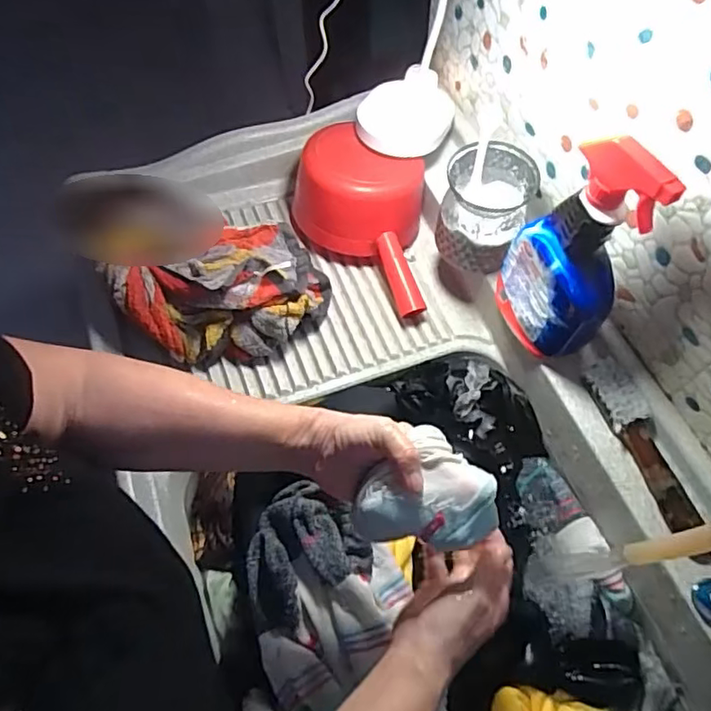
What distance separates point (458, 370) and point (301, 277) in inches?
9.21

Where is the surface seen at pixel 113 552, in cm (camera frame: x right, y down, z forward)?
(-12.4, 10.0, 30.1)

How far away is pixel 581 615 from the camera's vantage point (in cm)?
62.1

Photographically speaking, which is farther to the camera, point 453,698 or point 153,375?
point 453,698

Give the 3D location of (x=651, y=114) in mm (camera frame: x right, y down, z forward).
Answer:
(257, -210, 486)

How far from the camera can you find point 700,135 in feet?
1.454

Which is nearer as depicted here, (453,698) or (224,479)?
(453,698)

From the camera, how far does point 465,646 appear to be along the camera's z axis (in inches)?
17.69

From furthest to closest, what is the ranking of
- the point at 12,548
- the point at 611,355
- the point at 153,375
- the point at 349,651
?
the point at 611,355, the point at 349,651, the point at 153,375, the point at 12,548

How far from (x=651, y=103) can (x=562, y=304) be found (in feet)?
0.651

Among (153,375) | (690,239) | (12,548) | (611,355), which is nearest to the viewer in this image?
(12,548)

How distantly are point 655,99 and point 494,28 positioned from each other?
0.259 metres

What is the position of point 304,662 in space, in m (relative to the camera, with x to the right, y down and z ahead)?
(-0.049, 0.289, 0.559)

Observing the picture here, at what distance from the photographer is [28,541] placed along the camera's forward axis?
0.826ft

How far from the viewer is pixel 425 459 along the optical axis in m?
0.469

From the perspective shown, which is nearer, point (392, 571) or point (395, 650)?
point (395, 650)

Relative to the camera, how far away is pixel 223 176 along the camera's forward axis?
82.1 cm

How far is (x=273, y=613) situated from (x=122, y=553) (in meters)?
0.319

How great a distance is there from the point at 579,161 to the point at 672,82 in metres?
0.162

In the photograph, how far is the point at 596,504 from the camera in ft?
2.123

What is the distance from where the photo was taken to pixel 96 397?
0.416m

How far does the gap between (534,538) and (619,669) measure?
14.3 cm

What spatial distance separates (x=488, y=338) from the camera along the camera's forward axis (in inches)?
29.78
